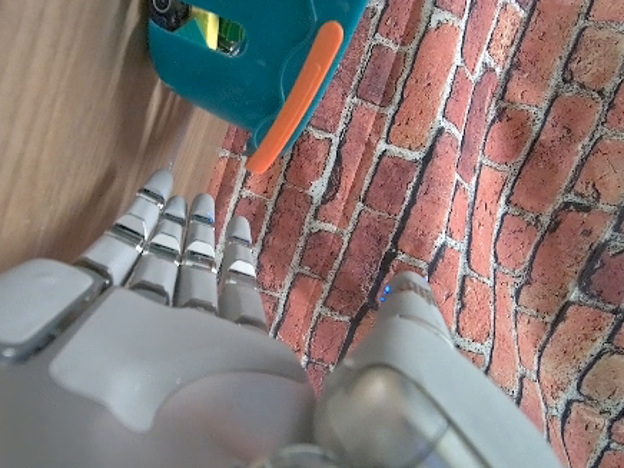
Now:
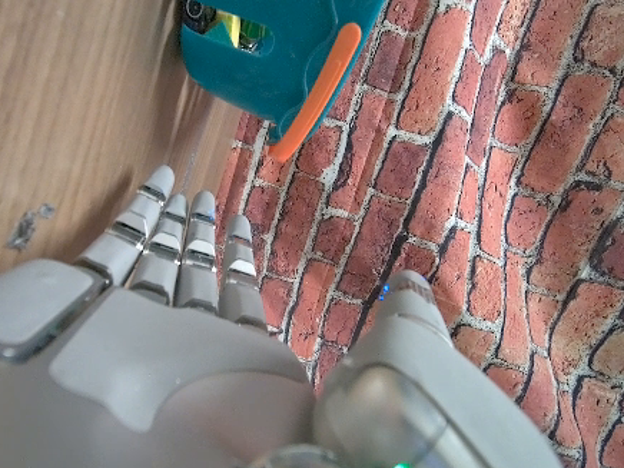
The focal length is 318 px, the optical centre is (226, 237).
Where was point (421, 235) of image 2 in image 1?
[410, 252]
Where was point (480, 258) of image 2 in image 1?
[469, 277]
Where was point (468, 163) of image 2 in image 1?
[458, 181]
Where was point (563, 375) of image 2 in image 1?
[552, 399]
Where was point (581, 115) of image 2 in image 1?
[570, 136]
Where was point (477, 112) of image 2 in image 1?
[467, 129]
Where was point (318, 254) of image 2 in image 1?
[305, 268]
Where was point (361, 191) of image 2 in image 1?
[350, 205]
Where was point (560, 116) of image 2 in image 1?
[549, 136]
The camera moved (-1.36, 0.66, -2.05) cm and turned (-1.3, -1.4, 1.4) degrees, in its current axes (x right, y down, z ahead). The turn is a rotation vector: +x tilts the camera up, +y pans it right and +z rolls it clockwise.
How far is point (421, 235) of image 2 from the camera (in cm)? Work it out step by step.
Match in image 1: (410, 252)
Lens distortion: small
With the camera's turn undone = (410, 252) rotated by (1.3, 1.4, -1.4) degrees = (421, 240)
Disparity in y = 240 - 235 = 5 px, too small to triangulate
Depth by eye ≈ 52.9 cm
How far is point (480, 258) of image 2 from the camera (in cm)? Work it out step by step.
Match in image 1: (469, 277)
Lens distortion: small
With the camera's turn undone = (469, 277) rotated by (1.3, 1.4, -1.4) degrees = (482, 264)
Disparity in y = 264 - 258 = 6 px, too small to triangulate
Depth by eye ≈ 53.9 cm
